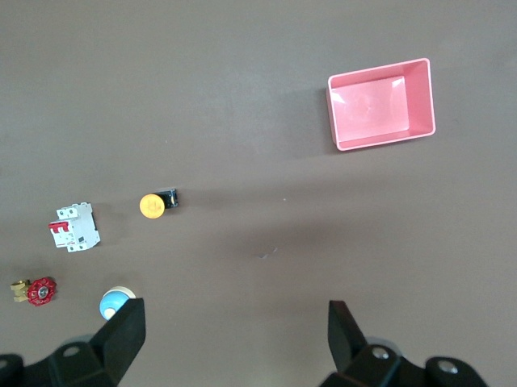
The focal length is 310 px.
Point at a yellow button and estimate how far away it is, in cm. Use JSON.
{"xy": [151, 203], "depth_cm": 48.6}
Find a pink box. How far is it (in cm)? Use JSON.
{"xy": [380, 105], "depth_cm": 51.4}
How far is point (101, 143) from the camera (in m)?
0.55
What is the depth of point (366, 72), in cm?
45.5
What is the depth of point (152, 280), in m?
0.59
